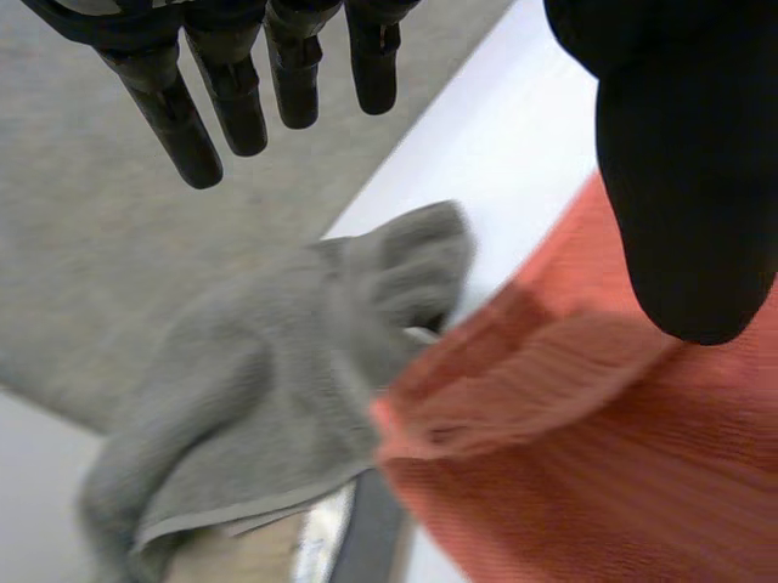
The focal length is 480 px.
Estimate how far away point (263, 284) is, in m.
0.285
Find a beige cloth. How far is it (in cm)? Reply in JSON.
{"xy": [225, 565], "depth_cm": 26.6}
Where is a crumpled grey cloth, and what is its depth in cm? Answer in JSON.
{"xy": [269, 402], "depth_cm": 29.2}
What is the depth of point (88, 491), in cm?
30.6
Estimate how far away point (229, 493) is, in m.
0.275
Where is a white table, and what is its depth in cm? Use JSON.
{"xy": [535, 135], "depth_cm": 36.8}
